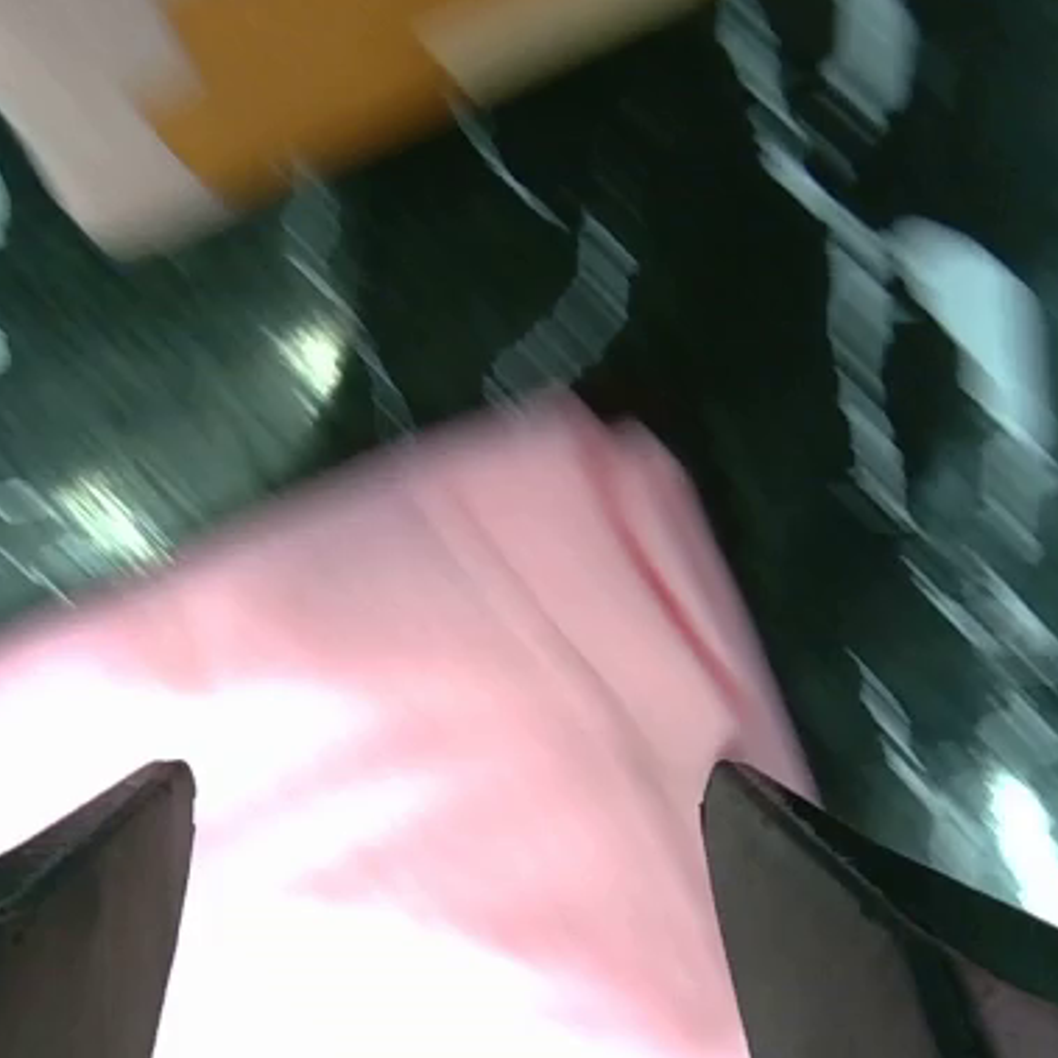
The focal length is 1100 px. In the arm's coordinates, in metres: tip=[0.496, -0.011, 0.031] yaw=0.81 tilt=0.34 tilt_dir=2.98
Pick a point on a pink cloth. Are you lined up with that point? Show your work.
Pink cloth: pixel (450, 688)
Going straight down, the gripper lands at: (471, 705)
Offset right in the image ≈ -0.003 m
Offset up in the image ≈ 0.004 m
Image right, in the arm's axes = (cos(yaw), sin(yaw)) = (cos(0.81), sin(0.81)) = (0.689, 0.724)
Image up, in the arm's axes = (-sin(yaw), cos(yaw)) = (-0.724, 0.689)
Move = offset right × image right + offset up × image up = -0.003 × (0.689, 0.724) + 0.004 × (-0.724, 0.689) = (-0.005, 0.001) m
Goal = tip + move = (0.496, -0.011) + (-0.005, 0.001) = (0.491, -0.010) m
Length of the move = √((-0.005)² + 0.001²) = 0.005 m
Lined up (within 0.02 m)? 0.005 < 0.02, so yes
